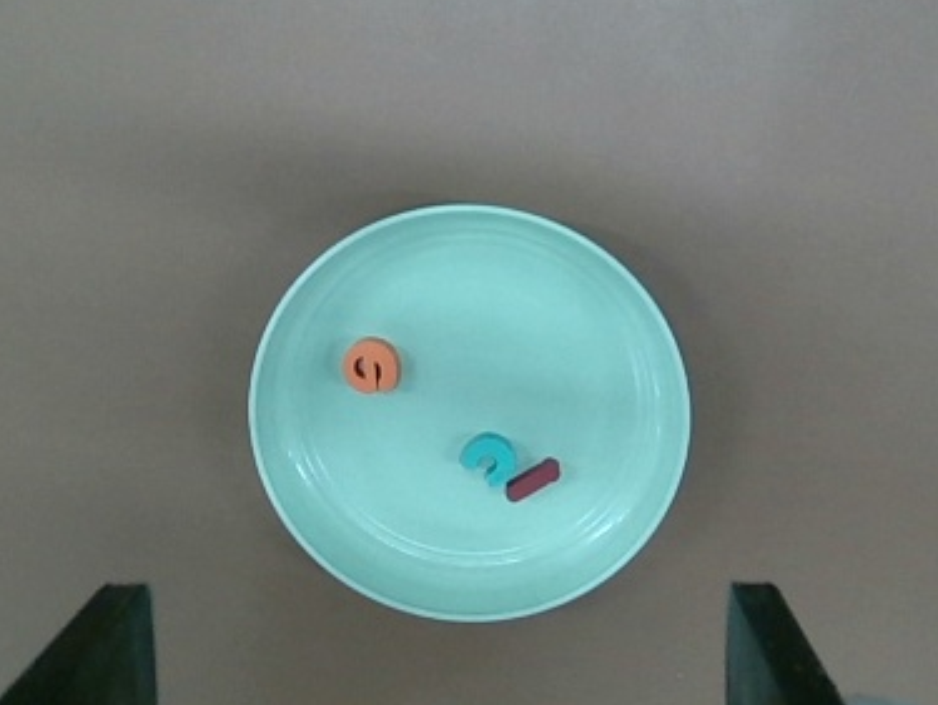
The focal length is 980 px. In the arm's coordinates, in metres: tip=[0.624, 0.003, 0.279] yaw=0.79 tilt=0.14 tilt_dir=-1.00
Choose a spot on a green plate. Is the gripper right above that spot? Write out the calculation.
Green plate: pixel (527, 337)
Where the gripper would land: (498, 240)
Offset right in the image ≈ 0.013 m
Offset up in the image ≈ -0.047 m
Image right, in the arm's axes = (cos(yaw), sin(yaw)) = (cos(0.79), sin(0.79)) = (0.704, 0.710)
Image up, in the arm's axes = (-sin(yaw), cos(yaw)) = (-0.710, 0.704)
Move = offset right * image right + offset up * image up = 0.013 * (0.704, 0.710) + (-0.047) * (-0.710, 0.704) = (0.043, -0.024) m
New position = tip + move = (0.624, 0.003) + (0.043, -0.024) = (0.667, -0.021) m
Distance to move = sqrt(0.043^2 + (-0.024)^2) = 0.049 m
Lined up (within 0.02 m)? 0.049 >= 0.02, so no
